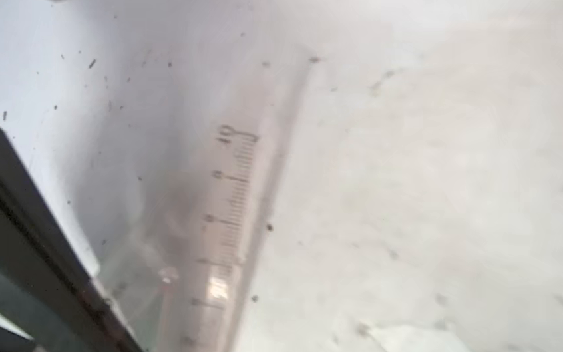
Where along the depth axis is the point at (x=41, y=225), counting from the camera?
10.9 cm
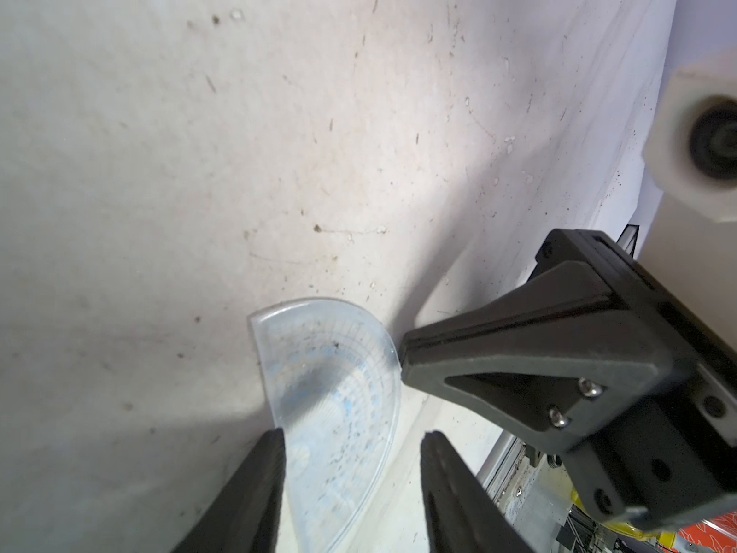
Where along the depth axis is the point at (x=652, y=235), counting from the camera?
12.5 cm
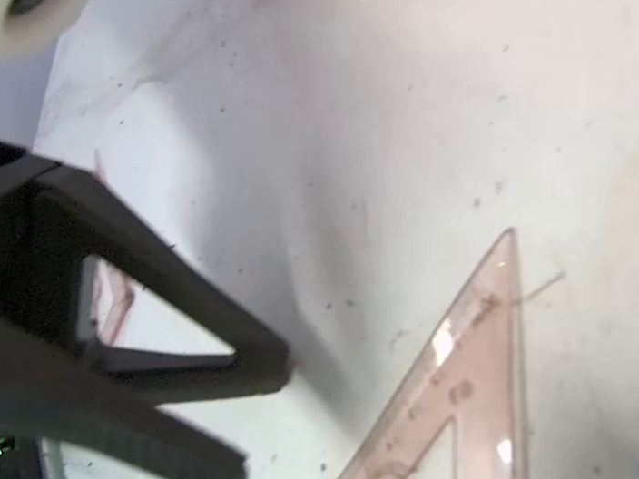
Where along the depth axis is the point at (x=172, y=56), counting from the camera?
28.6 cm
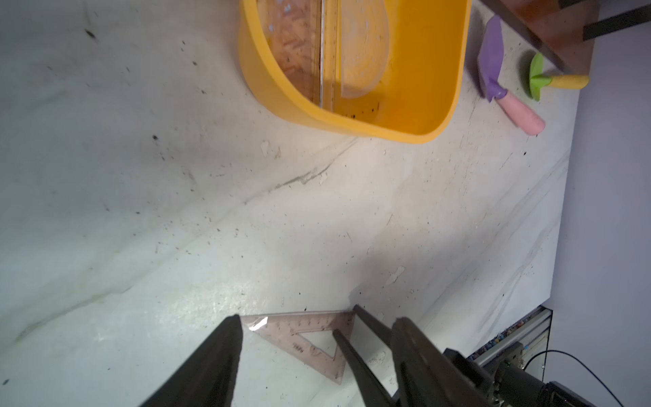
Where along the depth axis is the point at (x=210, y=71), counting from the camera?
14.7 cm
